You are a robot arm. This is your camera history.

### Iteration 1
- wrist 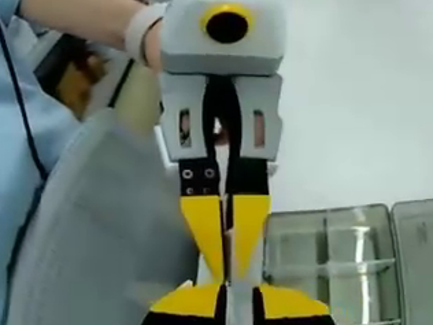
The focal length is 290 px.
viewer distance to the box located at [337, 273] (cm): 25
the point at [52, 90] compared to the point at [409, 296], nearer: point at [409, 296]
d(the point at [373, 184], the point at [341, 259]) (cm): 9

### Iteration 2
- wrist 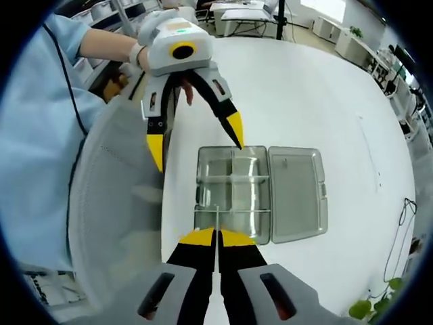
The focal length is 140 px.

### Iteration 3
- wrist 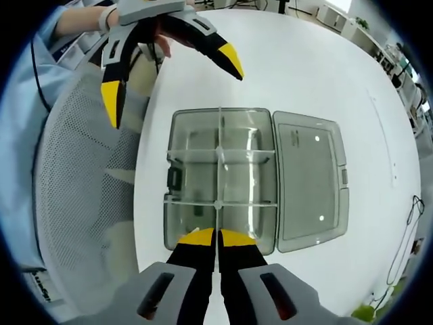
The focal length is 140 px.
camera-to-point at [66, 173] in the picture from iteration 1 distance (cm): 25

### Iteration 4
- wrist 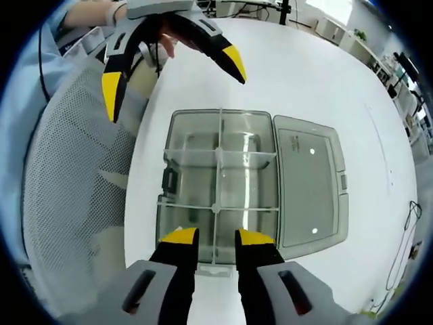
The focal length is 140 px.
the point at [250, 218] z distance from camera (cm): 16
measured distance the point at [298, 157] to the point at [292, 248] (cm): 11

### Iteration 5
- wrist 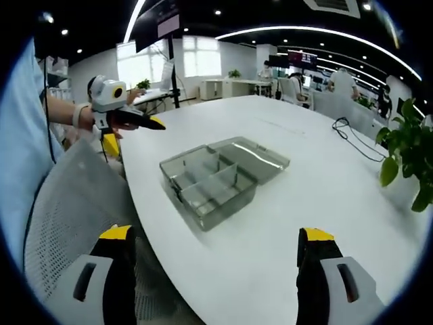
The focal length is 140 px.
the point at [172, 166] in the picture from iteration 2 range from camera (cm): 29
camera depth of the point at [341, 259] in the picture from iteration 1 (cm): 25
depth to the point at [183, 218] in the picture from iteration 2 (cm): 25
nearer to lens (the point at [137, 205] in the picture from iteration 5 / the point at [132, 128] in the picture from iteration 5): point at [137, 205] in the picture from iteration 5
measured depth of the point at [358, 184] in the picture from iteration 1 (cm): 29
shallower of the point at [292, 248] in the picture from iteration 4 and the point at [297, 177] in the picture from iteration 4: point at [292, 248] in the picture from iteration 4
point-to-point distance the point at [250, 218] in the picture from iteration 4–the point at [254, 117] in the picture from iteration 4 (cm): 12
